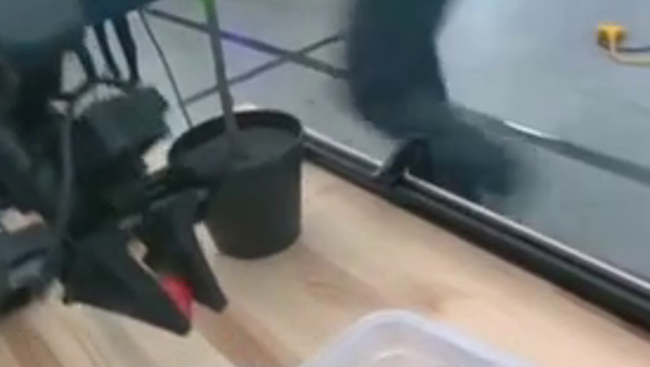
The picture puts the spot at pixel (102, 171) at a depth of 44 centimetres.
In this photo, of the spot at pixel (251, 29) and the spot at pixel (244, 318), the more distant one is the spot at pixel (251, 29).
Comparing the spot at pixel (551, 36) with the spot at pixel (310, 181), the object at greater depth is the spot at pixel (551, 36).
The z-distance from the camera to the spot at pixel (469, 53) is 340 centimetres.
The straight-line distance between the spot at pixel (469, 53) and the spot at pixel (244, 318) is 294 centimetres.
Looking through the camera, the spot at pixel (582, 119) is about 272 centimetres away.
